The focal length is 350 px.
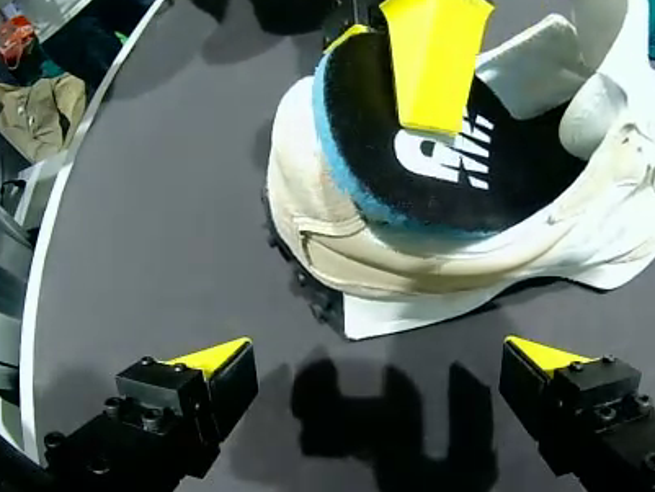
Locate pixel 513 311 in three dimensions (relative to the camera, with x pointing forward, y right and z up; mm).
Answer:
(166, 99, -37)

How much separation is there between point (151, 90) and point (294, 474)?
36.6 centimetres

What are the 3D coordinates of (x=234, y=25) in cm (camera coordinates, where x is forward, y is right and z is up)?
(33.3, -11.8, 25.0)

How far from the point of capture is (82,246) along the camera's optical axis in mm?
245

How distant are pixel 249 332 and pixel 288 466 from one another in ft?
0.26

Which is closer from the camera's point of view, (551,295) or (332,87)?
(332,87)

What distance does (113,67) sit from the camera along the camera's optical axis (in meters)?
0.37

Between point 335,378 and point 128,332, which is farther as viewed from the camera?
point 128,332

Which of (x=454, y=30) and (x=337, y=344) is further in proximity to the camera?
(x=337, y=344)

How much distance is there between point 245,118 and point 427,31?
0.712 feet

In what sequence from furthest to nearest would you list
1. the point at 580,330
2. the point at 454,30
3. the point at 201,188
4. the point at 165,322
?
the point at 201,188 → the point at 165,322 → the point at 580,330 → the point at 454,30

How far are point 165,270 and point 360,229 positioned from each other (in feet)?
0.57

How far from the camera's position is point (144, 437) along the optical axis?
0.187ft

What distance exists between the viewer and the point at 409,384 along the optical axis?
163mm

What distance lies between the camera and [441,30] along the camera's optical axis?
2.65 inches

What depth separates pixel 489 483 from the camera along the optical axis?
0.13 metres

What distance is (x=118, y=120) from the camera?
0.30 meters

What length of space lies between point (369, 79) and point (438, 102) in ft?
0.06

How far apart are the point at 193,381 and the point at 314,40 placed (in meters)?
0.31

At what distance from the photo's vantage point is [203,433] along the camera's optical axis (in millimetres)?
76

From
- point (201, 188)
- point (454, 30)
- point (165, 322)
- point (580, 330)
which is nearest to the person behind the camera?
point (454, 30)

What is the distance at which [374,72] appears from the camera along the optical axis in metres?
0.08

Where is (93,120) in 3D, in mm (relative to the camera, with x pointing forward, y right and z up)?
(321, -282, 138)
